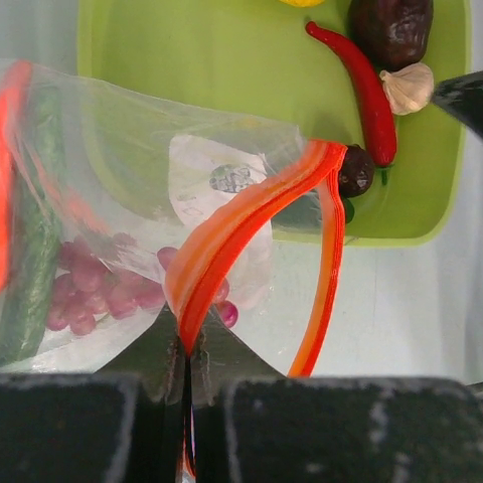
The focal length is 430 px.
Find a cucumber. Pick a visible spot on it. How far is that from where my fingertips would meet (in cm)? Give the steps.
Where the fingertips would meet: at (190, 297), depth ~ 14.9 cm
Cucumber: at (36, 230), depth ~ 29.4 cm
Ahead = object depth - fingertip depth = 29.4 - 14.9 = 14.5 cm
Right of the fingertips ~ -10.6 cm
Down from the fingertips ~ -2.7 cm
Straight-line distance = sqrt(ahead**2 + right**2 + down**2) = sqrt(14.5**2 + (-10.6)**2 + (-2.7)**2) = 18.2 cm
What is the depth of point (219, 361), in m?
0.085
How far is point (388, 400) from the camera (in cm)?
3.3
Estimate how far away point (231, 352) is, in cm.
9.0
